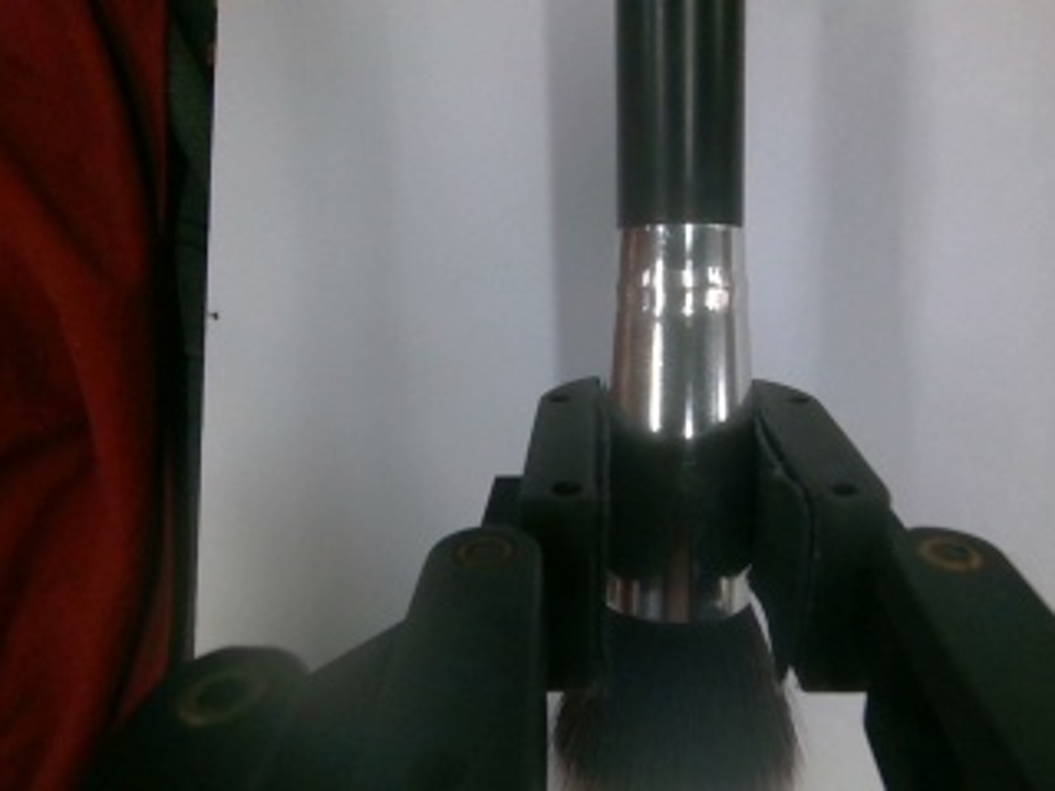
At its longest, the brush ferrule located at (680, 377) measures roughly 0.044 m.
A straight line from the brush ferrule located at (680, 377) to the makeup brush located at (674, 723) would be 0.036 m long.
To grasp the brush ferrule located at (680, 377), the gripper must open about 0.014 m.
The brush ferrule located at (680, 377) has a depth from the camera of 0.076 m.
